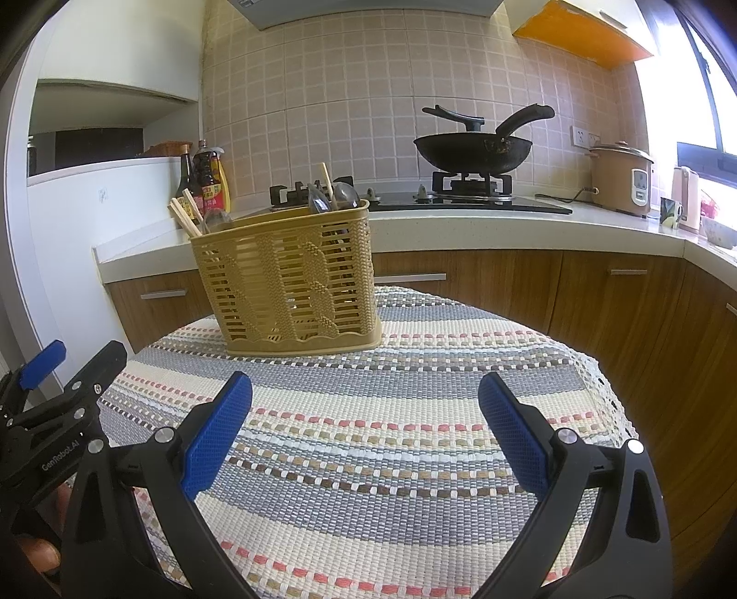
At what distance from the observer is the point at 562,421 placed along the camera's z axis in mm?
173

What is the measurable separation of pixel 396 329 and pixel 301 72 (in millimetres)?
987

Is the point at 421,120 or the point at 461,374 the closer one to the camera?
the point at 461,374

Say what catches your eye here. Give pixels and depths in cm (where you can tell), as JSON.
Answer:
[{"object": "rice cooker", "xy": [620, 178]}, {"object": "tan slotted utensil basket", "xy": [288, 281], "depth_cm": 26.3}, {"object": "striped woven cloth", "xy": [392, 438], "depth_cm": 19.4}, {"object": "black wok", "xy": [475, 148], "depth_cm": 52.2}]

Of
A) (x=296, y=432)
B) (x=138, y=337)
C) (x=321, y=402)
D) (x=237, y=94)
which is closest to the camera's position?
(x=296, y=432)

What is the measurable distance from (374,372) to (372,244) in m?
0.212

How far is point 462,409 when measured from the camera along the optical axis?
21.0cm

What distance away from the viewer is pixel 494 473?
0.152 meters

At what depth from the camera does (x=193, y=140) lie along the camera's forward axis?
2.717 ft

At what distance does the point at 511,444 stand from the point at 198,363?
33.9 centimetres

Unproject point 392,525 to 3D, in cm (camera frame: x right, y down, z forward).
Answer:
(1.5, 13.6, 13.1)

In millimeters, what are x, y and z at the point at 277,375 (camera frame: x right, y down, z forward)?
(-92, 77, 273)

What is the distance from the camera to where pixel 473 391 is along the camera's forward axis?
22.5cm

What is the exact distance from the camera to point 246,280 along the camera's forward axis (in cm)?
26.3

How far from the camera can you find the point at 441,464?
16.7 cm

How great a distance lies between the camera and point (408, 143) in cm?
86.5

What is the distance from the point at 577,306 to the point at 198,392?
642mm

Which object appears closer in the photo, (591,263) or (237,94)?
(591,263)
